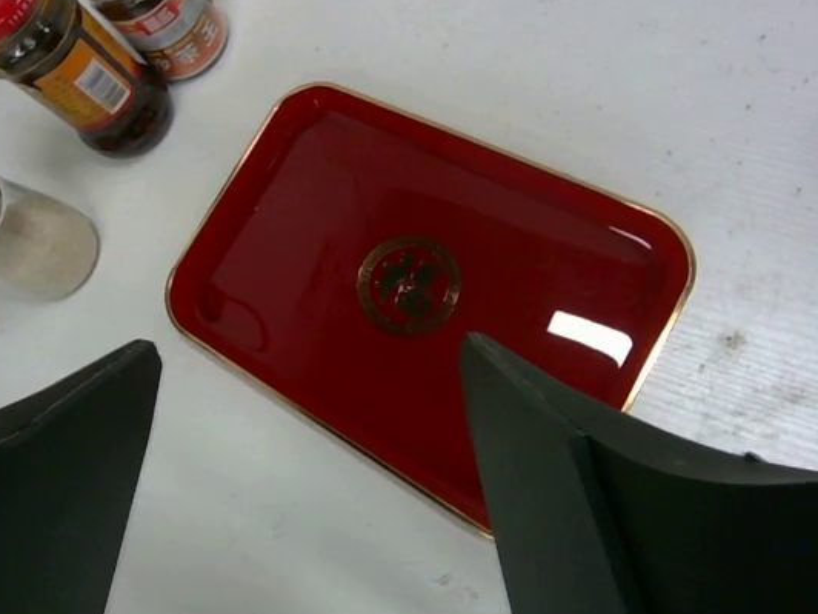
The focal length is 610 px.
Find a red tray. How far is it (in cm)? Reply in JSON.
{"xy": [295, 191], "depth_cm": 36.0}
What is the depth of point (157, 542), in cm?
32.7
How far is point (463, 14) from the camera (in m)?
0.363
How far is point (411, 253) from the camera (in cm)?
32.8
